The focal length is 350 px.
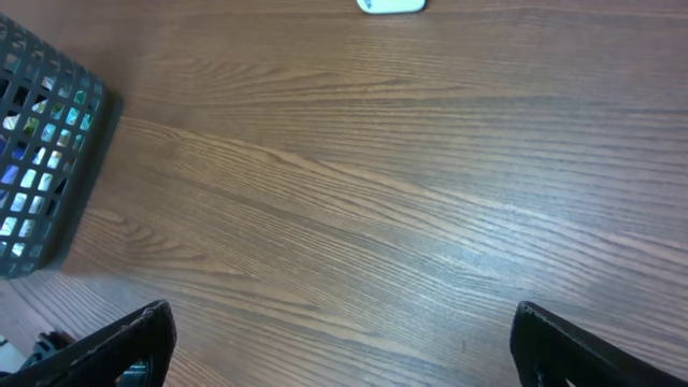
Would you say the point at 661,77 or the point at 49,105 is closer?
the point at 661,77

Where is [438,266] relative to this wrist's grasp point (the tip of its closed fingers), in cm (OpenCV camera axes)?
(9.9, 4.1, 26.0)

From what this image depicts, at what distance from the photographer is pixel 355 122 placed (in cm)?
43.4

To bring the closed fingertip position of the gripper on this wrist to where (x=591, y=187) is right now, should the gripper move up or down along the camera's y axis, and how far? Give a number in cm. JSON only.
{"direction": "up", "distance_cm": 3.9}

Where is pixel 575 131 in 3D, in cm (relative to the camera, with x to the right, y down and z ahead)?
(22.8, -5.8, 33.5)

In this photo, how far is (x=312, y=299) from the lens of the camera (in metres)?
0.398

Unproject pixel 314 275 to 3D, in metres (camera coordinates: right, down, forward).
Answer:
(-0.031, 0.097, 0.404)

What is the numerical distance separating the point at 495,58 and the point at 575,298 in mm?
257

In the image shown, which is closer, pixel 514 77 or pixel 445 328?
pixel 445 328

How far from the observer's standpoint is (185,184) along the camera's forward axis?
0.522 meters

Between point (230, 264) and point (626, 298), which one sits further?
point (230, 264)

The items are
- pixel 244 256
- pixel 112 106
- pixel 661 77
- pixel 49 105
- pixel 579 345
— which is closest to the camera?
pixel 579 345

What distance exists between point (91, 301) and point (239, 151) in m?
0.337

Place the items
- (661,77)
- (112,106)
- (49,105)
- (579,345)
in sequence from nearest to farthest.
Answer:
(579,345) → (661,77) → (49,105) → (112,106)

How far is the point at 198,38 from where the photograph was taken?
0.597m

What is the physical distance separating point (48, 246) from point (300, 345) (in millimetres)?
470

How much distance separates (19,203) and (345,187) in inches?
19.13

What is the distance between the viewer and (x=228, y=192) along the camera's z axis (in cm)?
48.5

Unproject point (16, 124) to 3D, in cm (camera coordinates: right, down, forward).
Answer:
(-45.6, -9.5, 48.6)

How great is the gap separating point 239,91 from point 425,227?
34.5 centimetres

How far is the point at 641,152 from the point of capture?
12.25 inches

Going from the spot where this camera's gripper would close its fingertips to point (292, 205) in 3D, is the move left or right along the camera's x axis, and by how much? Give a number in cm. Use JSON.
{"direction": "left", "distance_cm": 6.0}

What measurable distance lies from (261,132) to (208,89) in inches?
5.68

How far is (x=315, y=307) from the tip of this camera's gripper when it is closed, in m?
0.316

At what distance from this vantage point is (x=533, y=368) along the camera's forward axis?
0.277ft

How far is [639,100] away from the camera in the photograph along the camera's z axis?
322 millimetres

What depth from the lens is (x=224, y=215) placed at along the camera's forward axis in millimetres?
478
